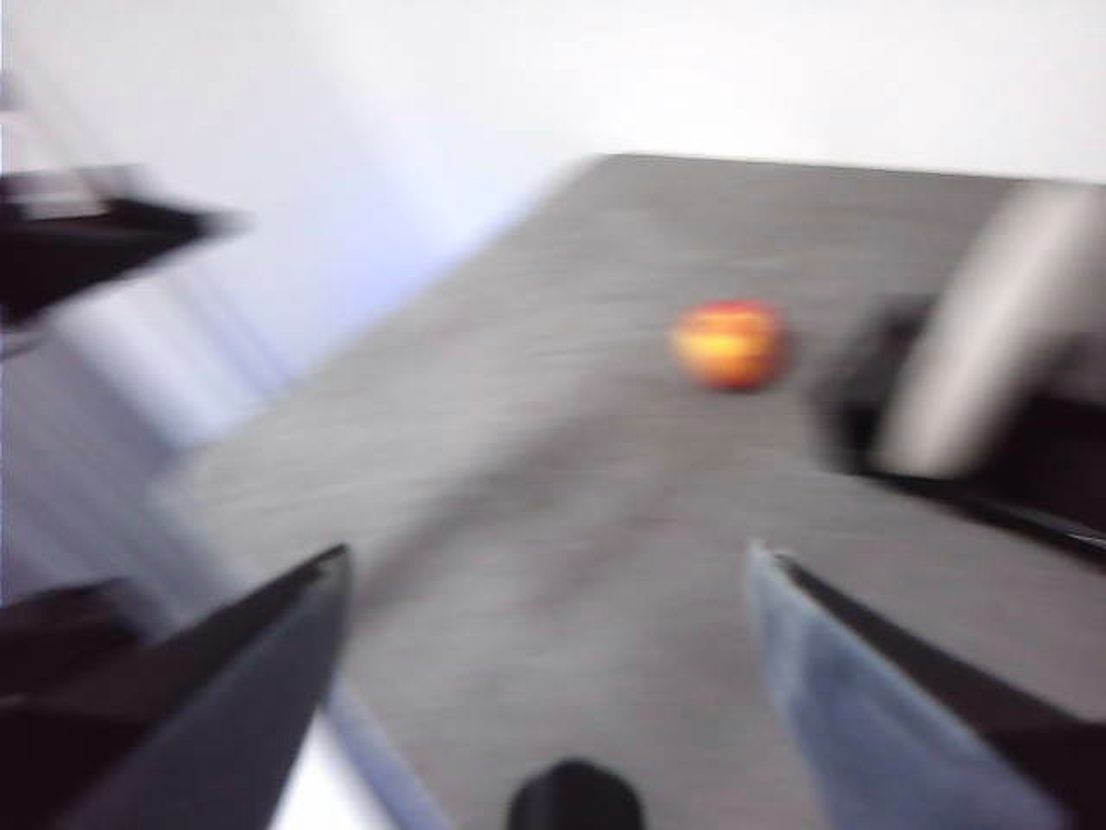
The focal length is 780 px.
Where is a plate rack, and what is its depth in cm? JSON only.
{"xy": [1037, 450], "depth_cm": 50.5}
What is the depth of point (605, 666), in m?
0.506
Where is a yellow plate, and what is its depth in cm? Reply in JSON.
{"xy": [985, 331], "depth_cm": 37.8}
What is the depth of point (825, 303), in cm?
69.7
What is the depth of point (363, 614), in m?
0.621
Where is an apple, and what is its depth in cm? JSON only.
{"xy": [730, 343], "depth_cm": 61.4}
